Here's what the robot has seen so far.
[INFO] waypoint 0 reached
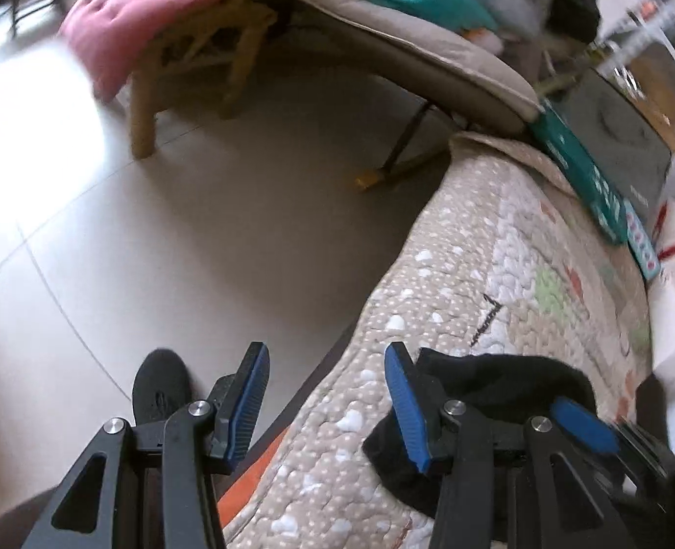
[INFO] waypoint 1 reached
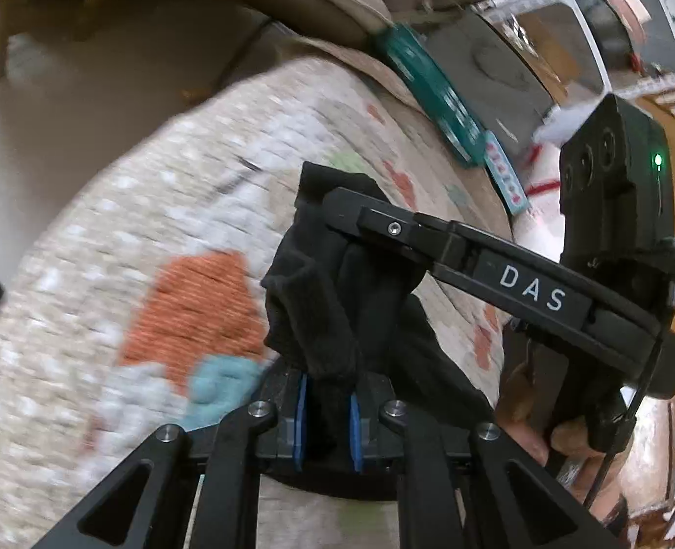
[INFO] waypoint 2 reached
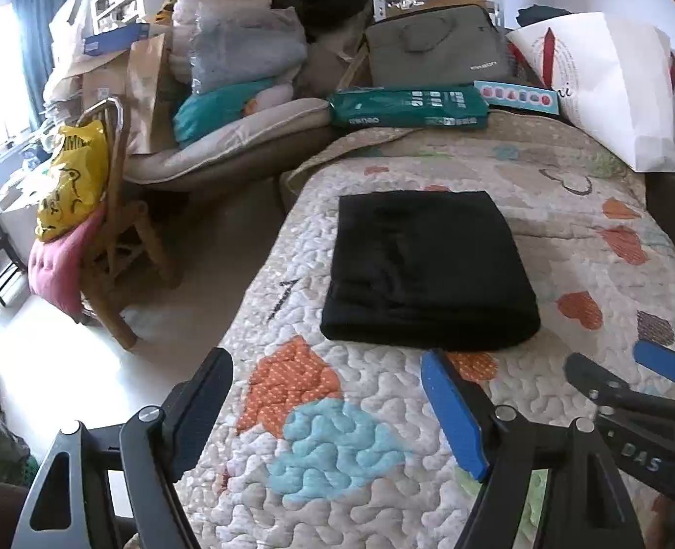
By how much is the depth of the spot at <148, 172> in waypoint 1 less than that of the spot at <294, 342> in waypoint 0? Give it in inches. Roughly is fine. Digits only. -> 13
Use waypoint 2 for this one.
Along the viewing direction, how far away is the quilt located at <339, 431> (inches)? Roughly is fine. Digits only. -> 8
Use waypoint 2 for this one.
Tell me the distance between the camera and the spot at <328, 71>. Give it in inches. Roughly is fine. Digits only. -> 29
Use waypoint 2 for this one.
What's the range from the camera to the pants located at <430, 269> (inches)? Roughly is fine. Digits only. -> 10
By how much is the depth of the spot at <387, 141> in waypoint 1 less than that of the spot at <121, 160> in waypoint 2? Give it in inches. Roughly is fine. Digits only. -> 7
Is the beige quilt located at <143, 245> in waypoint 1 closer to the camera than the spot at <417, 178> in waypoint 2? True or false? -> True
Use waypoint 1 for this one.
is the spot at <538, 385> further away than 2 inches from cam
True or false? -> True
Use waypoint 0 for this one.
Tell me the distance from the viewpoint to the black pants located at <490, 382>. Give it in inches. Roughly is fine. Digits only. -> 7
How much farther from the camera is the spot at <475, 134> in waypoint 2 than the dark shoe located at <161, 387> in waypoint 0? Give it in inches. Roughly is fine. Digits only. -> 7
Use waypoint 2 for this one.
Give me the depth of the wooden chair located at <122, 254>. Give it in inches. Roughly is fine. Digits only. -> 28
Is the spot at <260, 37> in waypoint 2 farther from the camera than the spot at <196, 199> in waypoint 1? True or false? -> True
